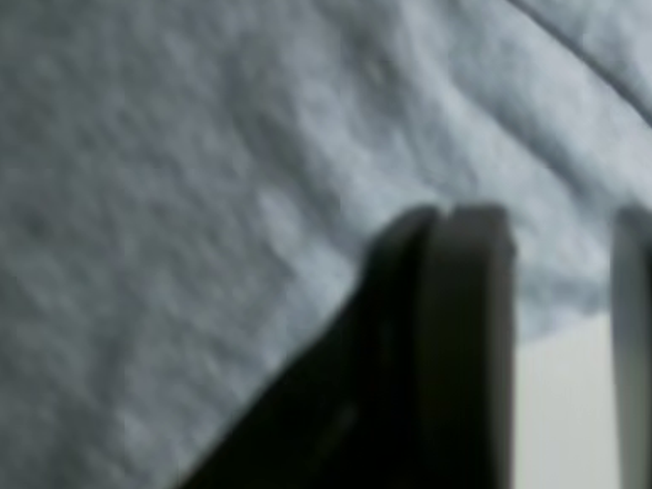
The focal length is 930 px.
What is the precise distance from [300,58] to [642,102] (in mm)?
88

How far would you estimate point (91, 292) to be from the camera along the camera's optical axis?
211 millimetres

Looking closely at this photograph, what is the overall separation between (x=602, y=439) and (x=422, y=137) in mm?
95

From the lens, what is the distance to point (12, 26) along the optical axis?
0.666ft

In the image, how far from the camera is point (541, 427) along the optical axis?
0.774 ft

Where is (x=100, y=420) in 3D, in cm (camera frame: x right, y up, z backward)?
(-4.6, -3.8, -21.2)

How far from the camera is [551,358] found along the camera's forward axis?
0.235 meters

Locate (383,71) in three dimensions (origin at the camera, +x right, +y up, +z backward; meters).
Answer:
(0.014, 0.039, -0.221)

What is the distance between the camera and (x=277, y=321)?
0.219m

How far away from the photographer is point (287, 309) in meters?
0.219

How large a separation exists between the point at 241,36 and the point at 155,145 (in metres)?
0.030

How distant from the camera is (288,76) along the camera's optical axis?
21.6 cm

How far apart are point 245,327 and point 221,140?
41mm

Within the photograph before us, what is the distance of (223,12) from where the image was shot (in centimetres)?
21.2

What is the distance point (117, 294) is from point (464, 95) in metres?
0.090

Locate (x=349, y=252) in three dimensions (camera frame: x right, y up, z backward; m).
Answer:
(0.006, -0.002, -0.220)

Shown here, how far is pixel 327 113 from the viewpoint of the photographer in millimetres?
219

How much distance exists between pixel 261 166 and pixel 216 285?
1.11 inches
